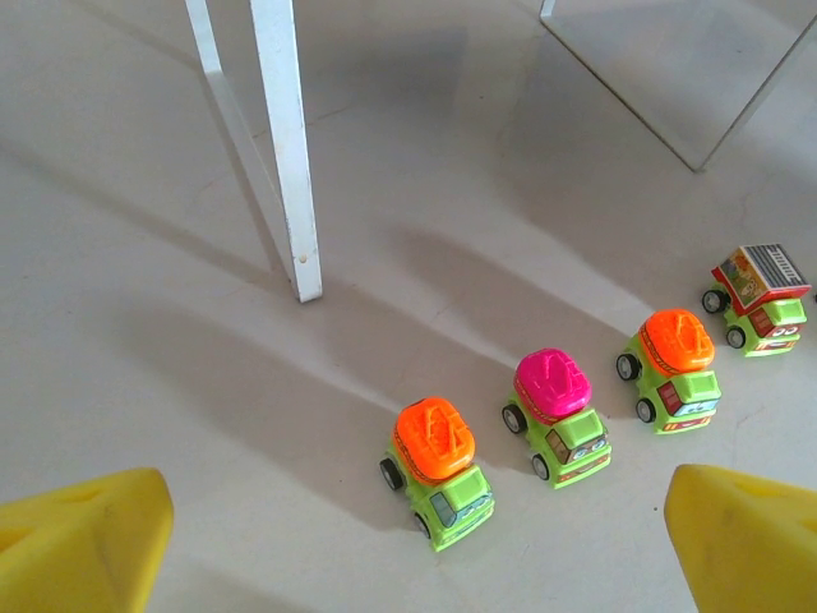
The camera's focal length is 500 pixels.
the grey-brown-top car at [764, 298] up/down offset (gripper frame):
3 centimeters down
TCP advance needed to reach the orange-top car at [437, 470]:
7 centimeters
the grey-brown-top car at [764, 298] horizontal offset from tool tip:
17 centimeters right
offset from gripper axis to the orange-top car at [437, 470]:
1 centimeter right, 6 centimeters down
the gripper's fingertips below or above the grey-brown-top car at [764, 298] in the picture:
below
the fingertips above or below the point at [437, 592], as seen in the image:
above
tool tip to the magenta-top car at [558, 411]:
12 centimeters
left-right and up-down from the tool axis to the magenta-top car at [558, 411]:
6 centimeters right, 5 centimeters down
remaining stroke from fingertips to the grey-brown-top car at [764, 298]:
15 centimeters
